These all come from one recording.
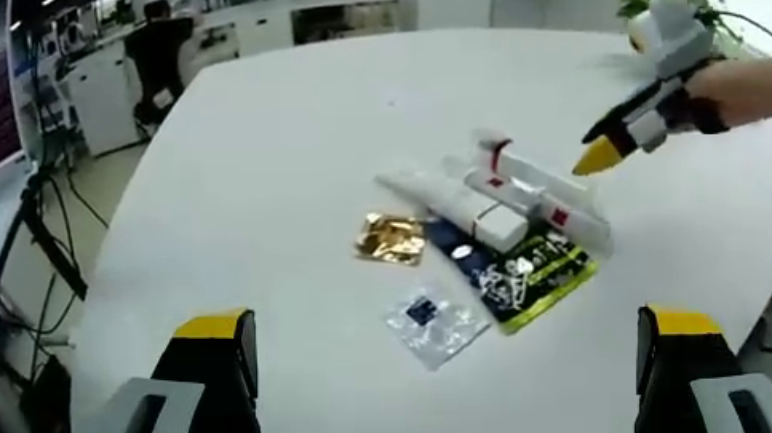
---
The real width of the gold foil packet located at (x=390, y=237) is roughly 6.5 centimetres.
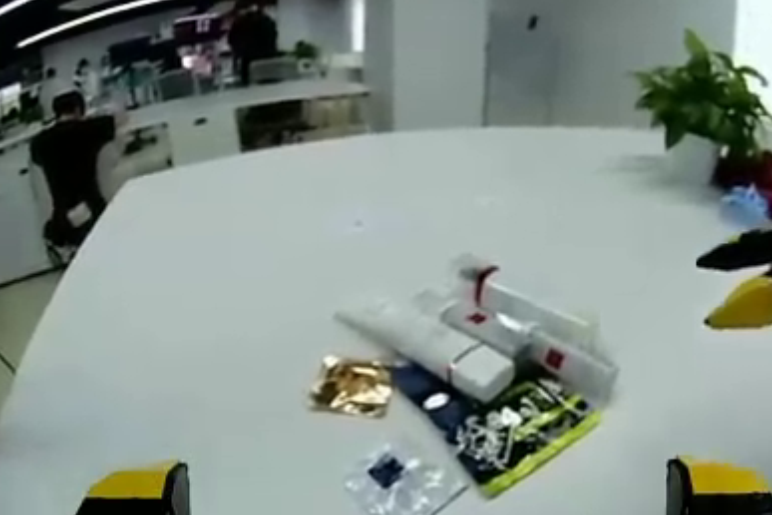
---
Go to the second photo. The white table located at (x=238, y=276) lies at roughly 48.2 centimetres from the camera.
